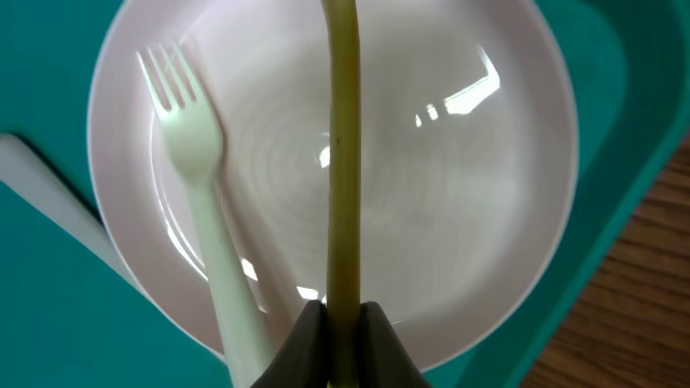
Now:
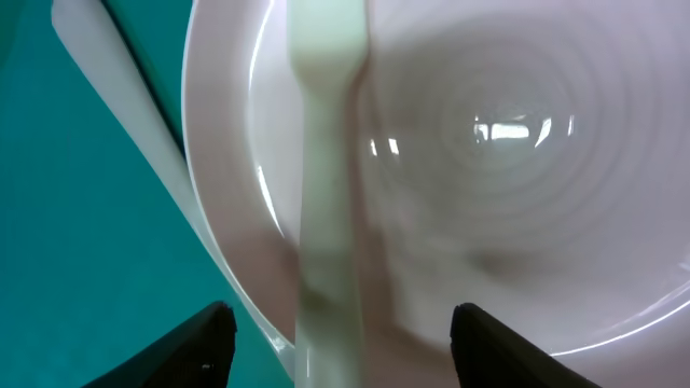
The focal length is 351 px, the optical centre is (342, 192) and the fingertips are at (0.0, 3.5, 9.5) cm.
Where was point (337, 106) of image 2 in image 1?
[209, 187]
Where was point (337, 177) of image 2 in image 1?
[221, 236]
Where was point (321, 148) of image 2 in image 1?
[205, 218]
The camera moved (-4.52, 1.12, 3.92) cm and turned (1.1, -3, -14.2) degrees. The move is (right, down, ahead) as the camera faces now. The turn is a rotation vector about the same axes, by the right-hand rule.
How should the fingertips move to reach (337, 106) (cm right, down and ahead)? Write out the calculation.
Same point in image 1: (209, 187)
Lens distortion: small
With the camera's turn undone = (209, 187) rotated by (-1.1, 3, 14.2) degrees = (234, 164)
Shift in x = 234 - 337 = -103 px
Pixels from centre = 234 - 342 = -108 px
Depth = (focal length * move right - pixels from centre * move ahead) / shift = (351 * (-4.52) - (-108) * 3.92) / (-103) = (-1586.52 - (-423.36)) / (-103) = -1163.16 / (-103) = 11.3 cm
Right of the camera = (x - centre x) * depth / focal length = (337 - 342) * 11.3 / 351 = -0.2 cm
Down from the camera = (y - centre y) * depth / focal length = (106 - 192) * 11.3 / 351 = -2.8 cm
Offset = (right, down, depth) - fingertips = (-0.2, -2.8, 11.3) - (0.0, 3.5, 9.5) = (-0.2, -6.3, 1.8) cm
Is that point where the fingertips would close? no
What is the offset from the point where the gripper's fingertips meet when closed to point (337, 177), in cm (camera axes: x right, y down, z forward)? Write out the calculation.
Same point in image 1: (221, 236)
Lens distortion: small
With the camera's turn undone = (221, 236) rotated by (-1.1, 3, 14.2) degrees = (233, 214)
Shift in x = 233 - 337 = -104 px
Pixels from centre = 233 - 342 = -109 px
Depth = (focal length * move right - pixels from centre * move ahead) / shift = (351 * (-4.52) - (-109) * 3.92) / (-104) = (-1586.52 - (-427.28)) / (-104) = -1159.24 / (-104) = 11.1 cm
Right of the camera = (x - centre x) * depth / focal length = (337 - 342) * 11.1 / 351 = -0.2 cm
Down from the camera = (y - centre y) * depth / focal length = (177 - 192) * 11.1 / 351 = -0.5 cm
Offset = (right, down, depth) - fingertips = (-0.2, -0.5, 11.1) - (0.0, 3.5, 9.5) = (-0.2, -4.0, 1.6) cm
Is that point where the fingertips would close? no
